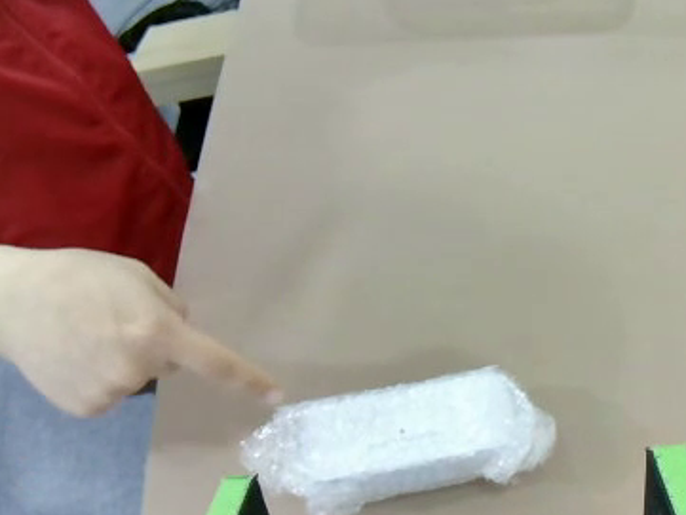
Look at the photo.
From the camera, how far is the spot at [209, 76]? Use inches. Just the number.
66
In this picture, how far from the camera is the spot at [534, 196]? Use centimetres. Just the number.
53
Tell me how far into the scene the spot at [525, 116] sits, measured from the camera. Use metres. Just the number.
0.57
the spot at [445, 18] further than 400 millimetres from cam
yep
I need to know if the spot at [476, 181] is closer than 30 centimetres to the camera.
nope
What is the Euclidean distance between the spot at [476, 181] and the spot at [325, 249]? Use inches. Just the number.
5
